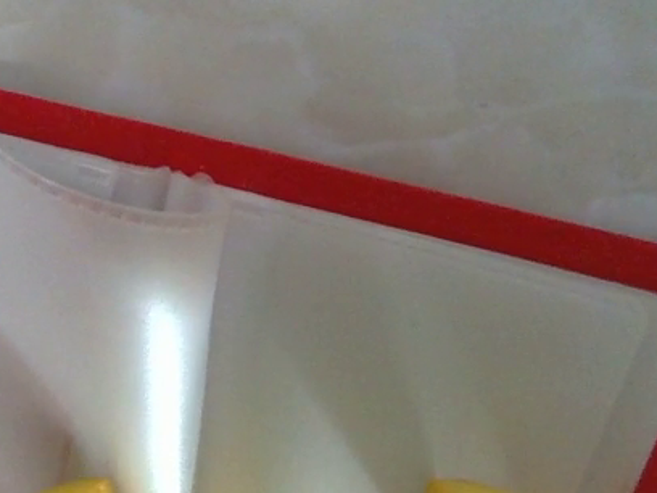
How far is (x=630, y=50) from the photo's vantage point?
0.284 feet

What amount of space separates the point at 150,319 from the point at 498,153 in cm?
5.2

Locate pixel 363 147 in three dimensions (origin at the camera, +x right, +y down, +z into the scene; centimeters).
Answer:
(0.5, -1.4, 8.9)

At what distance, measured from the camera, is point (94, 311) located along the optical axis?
8.1cm

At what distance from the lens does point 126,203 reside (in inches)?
3.22

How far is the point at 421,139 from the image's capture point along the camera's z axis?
8.9 cm

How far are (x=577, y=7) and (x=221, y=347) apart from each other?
0.07 meters

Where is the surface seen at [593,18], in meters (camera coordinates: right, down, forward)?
(0.034, -0.029, 0.086)

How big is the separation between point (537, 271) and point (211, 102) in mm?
50

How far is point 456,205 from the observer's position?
8.8cm

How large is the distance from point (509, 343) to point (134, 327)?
0.05 meters

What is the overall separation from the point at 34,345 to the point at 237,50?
49mm

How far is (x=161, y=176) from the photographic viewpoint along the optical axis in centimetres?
8.5

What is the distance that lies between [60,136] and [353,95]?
4.1cm

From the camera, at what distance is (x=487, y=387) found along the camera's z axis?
3.45 inches

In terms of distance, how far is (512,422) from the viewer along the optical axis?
88 millimetres

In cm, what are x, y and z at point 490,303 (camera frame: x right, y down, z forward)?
(2.1, 0.8, 8.6)

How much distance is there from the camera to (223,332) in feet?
0.28
